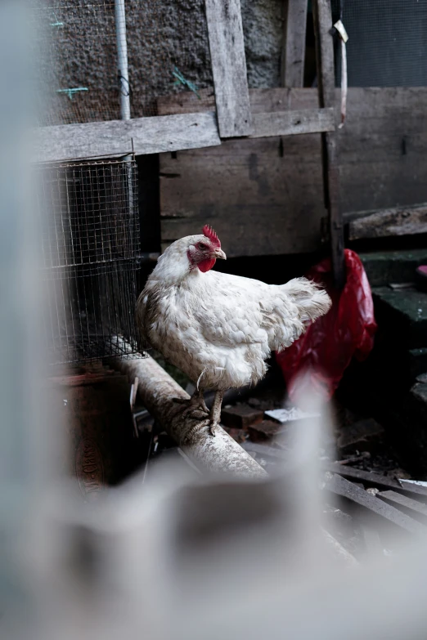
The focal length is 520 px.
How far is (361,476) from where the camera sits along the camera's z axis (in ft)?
8.41

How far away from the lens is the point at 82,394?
2.08 m

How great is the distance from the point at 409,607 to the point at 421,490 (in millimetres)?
2270

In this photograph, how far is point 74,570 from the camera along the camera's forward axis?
400 mm

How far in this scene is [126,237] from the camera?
102 inches

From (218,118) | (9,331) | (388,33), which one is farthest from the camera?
(388,33)

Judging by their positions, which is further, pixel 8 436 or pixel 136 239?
pixel 136 239

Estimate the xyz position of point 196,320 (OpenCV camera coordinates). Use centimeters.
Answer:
(-6, 0, 202)

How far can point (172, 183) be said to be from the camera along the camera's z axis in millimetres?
3299

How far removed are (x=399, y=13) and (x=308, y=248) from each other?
1.44m

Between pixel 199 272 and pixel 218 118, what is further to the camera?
pixel 218 118

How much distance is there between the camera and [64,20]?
1741mm

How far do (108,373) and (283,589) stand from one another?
191 centimetres

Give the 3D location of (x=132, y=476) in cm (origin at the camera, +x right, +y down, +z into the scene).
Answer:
(-9, 18, 60)

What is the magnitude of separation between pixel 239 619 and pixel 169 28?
11.6ft

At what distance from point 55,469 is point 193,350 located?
1541 mm

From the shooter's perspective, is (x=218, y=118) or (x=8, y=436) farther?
(x=218, y=118)

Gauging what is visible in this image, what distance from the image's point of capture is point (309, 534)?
1.43 ft

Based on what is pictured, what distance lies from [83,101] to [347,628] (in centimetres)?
335

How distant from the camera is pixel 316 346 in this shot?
3.20 m

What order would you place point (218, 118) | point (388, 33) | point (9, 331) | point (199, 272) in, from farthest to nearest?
point (388, 33), point (218, 118), point (199, 272), point (9, 331)

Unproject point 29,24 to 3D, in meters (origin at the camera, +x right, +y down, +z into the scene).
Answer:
(-0.15, -0.24, 0.42)

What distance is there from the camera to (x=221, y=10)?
2346mm
